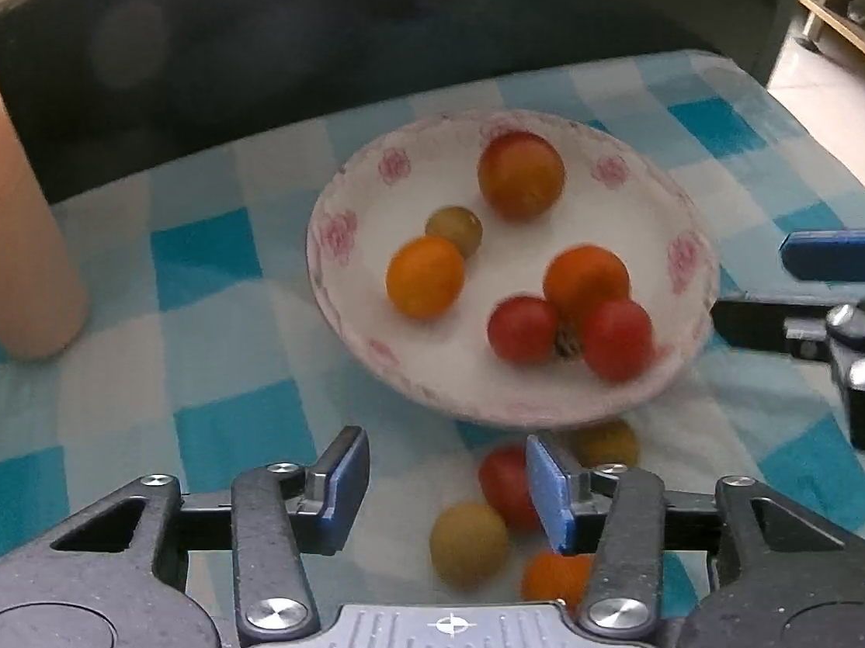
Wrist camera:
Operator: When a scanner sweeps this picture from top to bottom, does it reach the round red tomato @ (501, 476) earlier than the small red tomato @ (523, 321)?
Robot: no
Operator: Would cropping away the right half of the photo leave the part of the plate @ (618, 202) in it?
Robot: no
